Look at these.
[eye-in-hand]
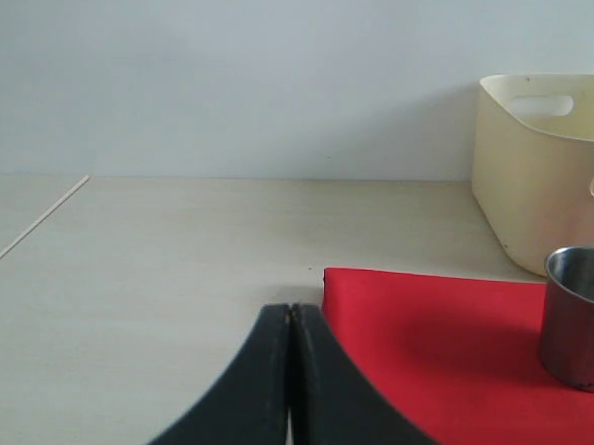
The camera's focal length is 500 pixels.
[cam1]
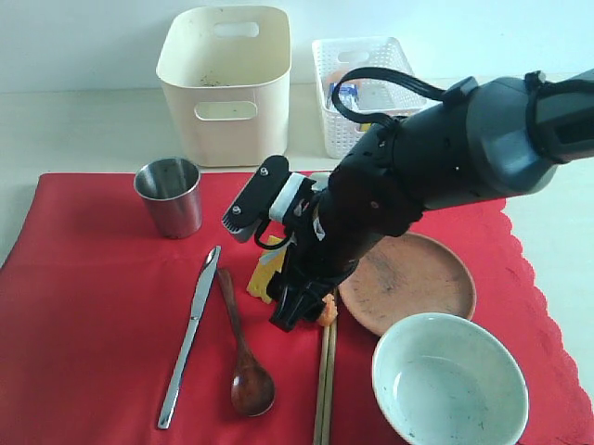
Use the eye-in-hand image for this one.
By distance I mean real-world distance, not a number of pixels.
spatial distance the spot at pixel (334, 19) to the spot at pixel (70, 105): 37.3 cm.
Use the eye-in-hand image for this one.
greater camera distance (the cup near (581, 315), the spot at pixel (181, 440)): The cup near (581, 315).
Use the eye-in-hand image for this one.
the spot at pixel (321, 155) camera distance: 68.9 cm.
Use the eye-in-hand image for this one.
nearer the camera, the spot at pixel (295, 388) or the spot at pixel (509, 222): The spot at pixel (295, 388).
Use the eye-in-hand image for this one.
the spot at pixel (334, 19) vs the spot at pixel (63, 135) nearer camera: The spot at pixel (334, 19).
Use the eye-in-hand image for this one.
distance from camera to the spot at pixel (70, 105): 67.8 cm.
